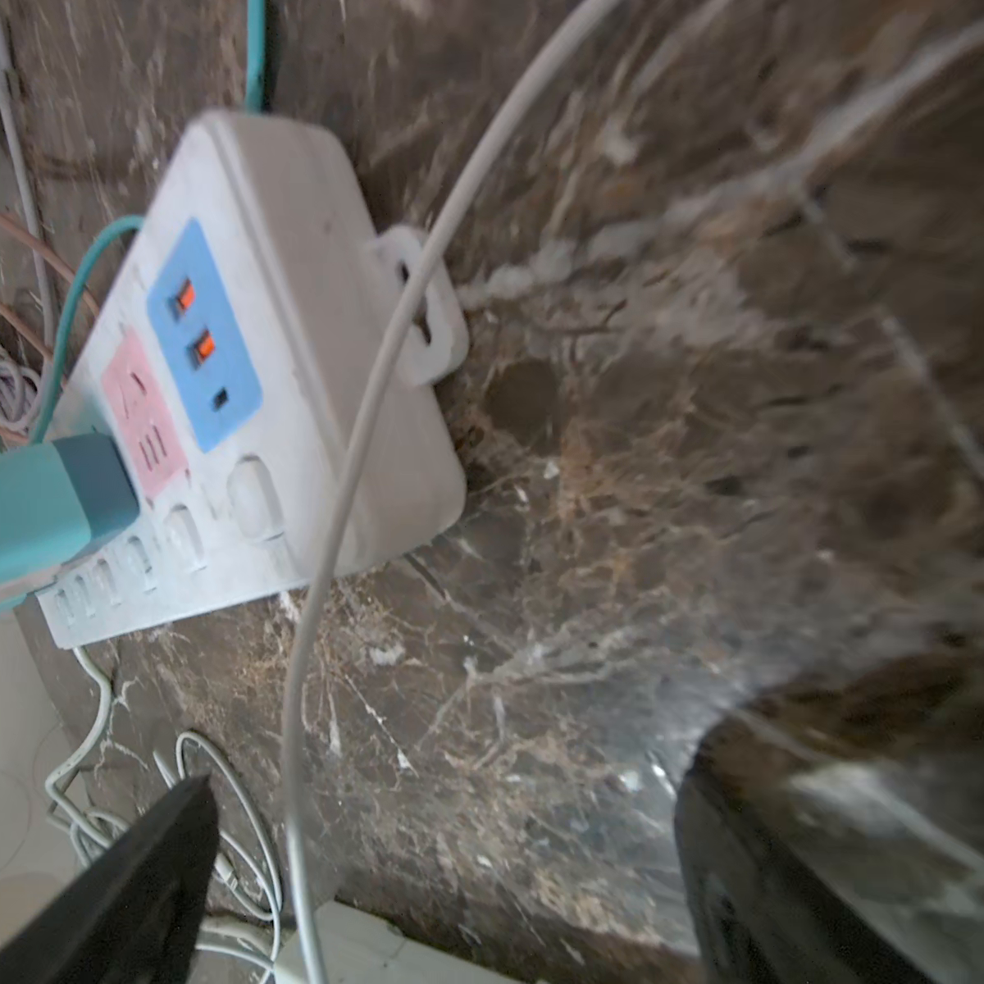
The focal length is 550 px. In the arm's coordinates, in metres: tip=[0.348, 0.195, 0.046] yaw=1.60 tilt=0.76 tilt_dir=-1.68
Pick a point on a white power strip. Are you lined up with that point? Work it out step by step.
White power strip: pixel (252, 298)
Spot straight below the gripper: (541, 699)
Offset right in the image ~ -0.043 m
Offset up in the image ~ 0.075 m
Image right, in the arm's axes = (cos(yaw), sin(yaw)) = (cos(1.60), sin(1.60)) = (-0.029, 1.000)
Image up, in the arm's axes = (-sin(yaw), cos(yaw)) = (-1.000, -0.029)
Move = offset right * image right + offset up * image up = -0.043 * (-0.029, 1.000) + 0.075 * (-1.000, -0.029) = (-0.074, -0.045) m
Target = tip + move = (0.348, 0.195) + (-0.074, -0.045) = (0.274, 0.150) m
Distance to move = sqrt((-0.074)**2 + (-0.045)**2) = 0.087 m
Lined up (within 0.02 m)? 0.087 >= 0.02, so no
